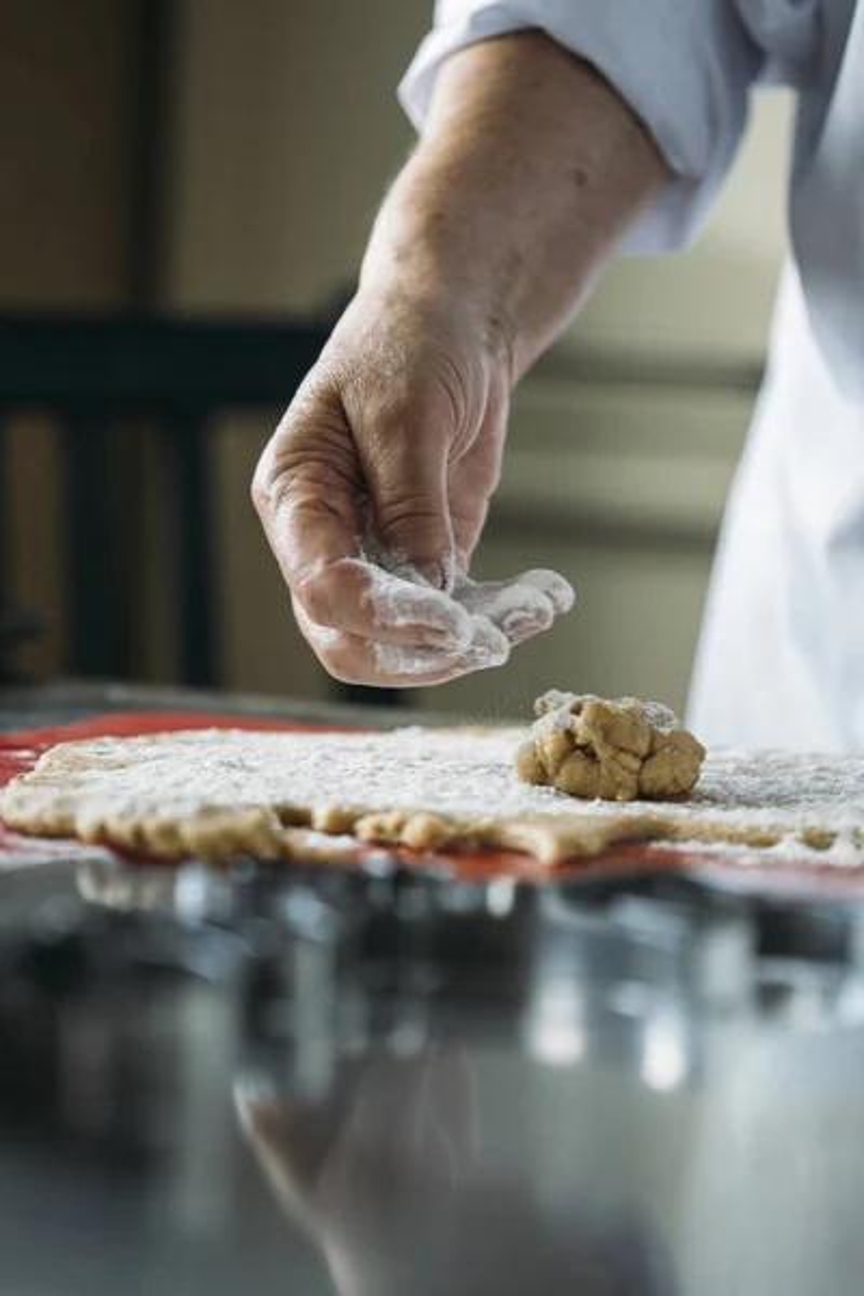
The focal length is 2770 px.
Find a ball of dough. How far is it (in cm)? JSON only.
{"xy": [610, 750], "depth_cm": 89.9}
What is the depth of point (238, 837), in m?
0.771
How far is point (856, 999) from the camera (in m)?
0.681
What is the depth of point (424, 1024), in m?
0.663
